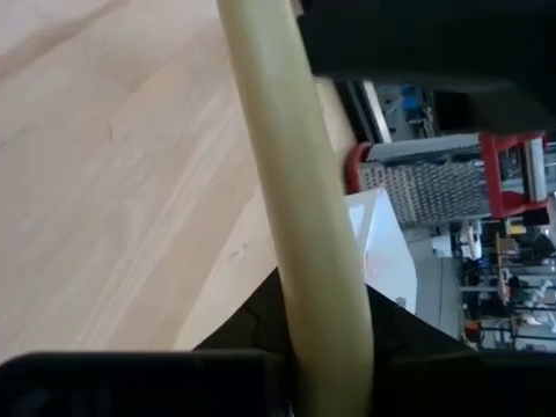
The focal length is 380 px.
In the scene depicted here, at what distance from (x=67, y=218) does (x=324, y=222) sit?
7.99 inches

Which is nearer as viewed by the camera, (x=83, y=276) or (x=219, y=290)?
(x=83, y=276)

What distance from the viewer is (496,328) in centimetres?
402.8

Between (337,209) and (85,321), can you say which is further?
(85,321)

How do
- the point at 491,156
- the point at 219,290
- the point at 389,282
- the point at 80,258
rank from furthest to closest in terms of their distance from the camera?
1. the point at 389,282
2. the point at 491,156
3. the point at 219,290
4. the point at 80,258

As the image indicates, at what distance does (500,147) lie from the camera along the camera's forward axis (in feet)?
1.64

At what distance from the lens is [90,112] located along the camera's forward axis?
24.3 centimetres

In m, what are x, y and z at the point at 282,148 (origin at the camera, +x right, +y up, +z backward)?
(0.001, 0.011, -0.069)

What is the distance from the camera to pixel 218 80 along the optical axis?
0.35 m

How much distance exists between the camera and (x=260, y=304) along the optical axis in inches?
2.98

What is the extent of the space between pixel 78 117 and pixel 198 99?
0.378 feet

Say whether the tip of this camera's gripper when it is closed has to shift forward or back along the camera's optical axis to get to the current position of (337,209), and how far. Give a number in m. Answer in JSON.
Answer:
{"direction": "back", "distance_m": 0.039}

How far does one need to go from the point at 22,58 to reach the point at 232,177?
0.19 meters

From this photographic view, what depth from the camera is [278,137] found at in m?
0.07

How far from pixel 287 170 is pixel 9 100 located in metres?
0.21

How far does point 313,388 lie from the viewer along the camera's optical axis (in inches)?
2.67

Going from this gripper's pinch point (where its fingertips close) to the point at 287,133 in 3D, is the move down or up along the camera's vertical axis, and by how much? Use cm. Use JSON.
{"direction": "up", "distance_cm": 3.3}

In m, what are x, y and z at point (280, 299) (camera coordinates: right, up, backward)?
(0.001, -0.019, -0.077)

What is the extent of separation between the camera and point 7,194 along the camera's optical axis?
0.20 m

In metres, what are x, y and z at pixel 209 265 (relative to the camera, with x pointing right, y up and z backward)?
(-0.059, -0.049, -0.317)

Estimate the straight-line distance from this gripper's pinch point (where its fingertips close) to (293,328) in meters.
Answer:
0.04

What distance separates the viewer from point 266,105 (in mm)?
69

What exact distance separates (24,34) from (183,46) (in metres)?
0.13

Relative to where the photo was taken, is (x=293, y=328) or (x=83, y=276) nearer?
(x=293, y=328)

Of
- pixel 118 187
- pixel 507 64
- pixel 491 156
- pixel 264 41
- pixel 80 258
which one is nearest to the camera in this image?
pixel 264 41

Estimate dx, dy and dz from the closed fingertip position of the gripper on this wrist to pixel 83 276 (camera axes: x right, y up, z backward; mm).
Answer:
(-126, -22, -114)
